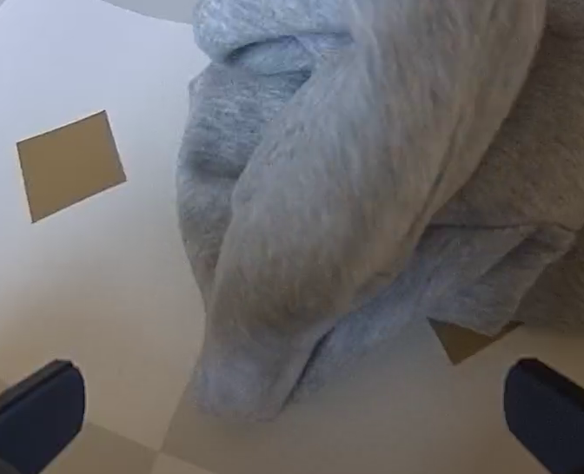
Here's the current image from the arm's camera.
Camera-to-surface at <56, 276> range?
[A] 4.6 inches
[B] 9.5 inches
[B] 9.5 inches
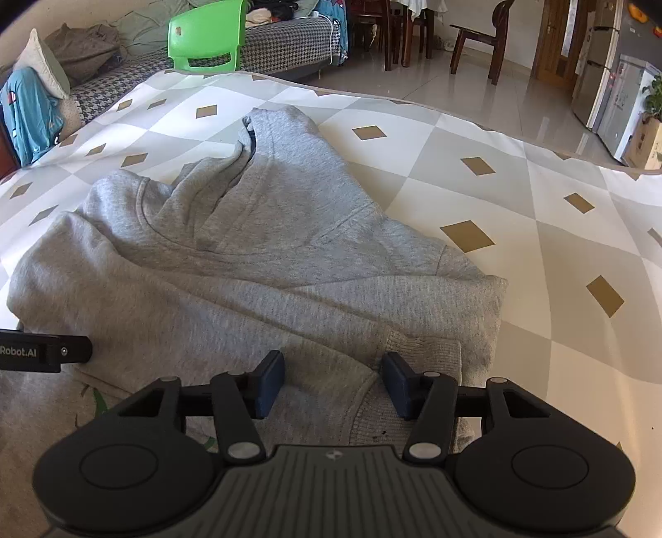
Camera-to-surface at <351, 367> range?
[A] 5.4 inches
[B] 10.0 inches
[A] 5.4 inches
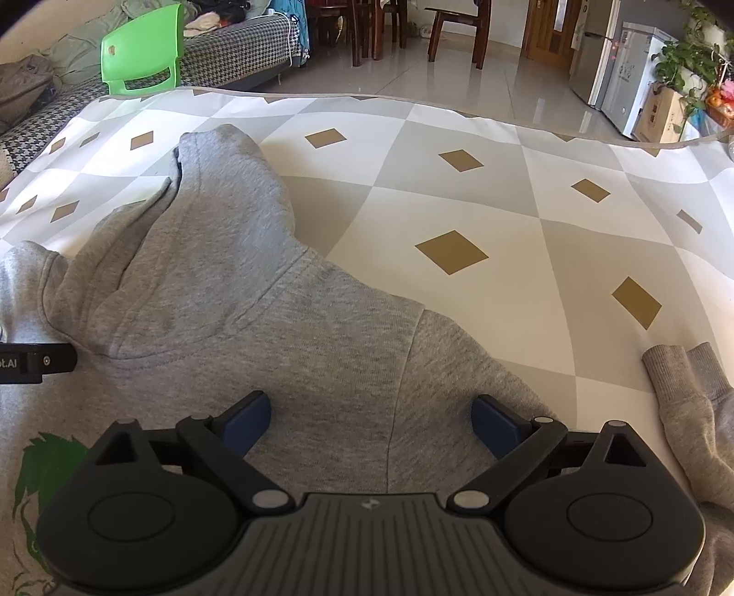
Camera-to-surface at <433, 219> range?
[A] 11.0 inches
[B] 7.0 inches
[A] 11.0 inches
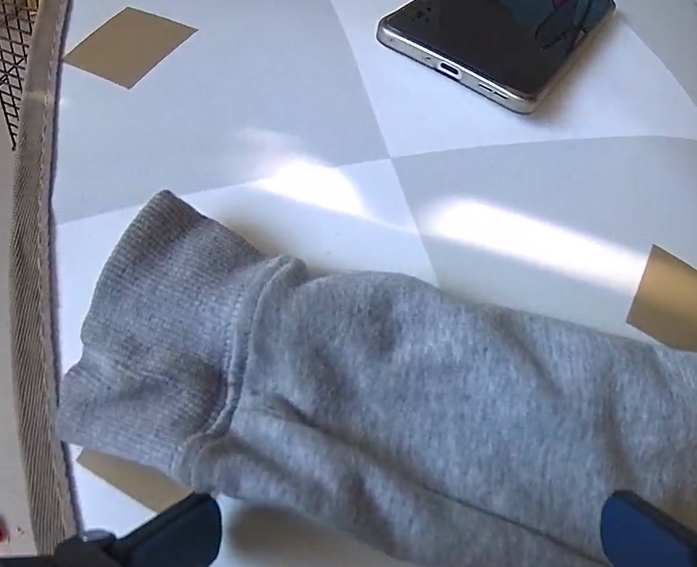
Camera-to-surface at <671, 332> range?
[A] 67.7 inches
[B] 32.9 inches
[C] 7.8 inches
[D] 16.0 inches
[C] 7.8 inches
